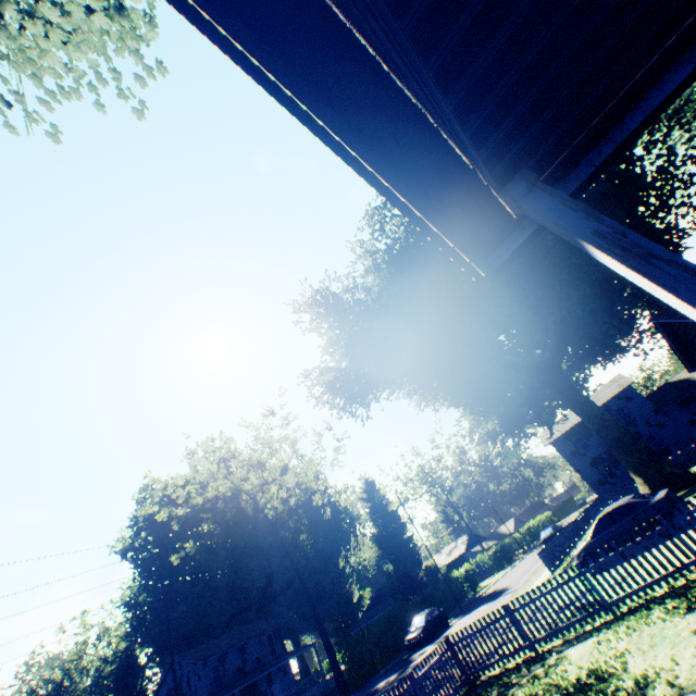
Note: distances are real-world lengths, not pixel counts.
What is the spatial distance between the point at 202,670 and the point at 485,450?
120 ft

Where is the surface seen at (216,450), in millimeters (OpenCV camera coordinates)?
(-20287, 15910, 53875)

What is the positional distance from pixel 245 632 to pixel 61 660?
50373mm

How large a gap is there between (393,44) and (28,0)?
8307mm

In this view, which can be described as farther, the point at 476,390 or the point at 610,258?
the point at 476,390

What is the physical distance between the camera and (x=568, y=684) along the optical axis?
23.5ft

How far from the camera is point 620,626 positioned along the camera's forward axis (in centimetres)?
823

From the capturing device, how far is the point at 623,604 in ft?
29.7

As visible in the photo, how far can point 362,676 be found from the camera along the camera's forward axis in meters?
25.1

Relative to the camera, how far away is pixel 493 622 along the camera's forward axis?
10.8 metres

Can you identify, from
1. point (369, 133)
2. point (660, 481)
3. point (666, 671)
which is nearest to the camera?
point (369, 133)

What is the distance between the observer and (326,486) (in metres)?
60.2

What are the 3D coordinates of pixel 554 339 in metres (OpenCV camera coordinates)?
(14.07, -0.56, 23.77)

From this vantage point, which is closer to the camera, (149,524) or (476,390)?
(476,390)

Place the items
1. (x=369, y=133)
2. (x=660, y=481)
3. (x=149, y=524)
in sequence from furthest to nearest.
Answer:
(x=149, y=524), (x=660, y=481), (x=369, y=133)

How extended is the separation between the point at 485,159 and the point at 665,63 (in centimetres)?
159

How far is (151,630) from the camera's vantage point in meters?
53.7

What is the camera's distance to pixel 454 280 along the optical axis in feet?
80.2

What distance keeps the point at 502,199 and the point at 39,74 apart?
7.66 metres

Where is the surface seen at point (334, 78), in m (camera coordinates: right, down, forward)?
(-0.09, -1.79, 2.32)

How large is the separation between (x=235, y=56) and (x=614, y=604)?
13.4 meters

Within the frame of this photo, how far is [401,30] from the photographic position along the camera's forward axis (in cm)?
169

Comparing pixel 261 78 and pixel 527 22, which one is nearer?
pixel 527 22
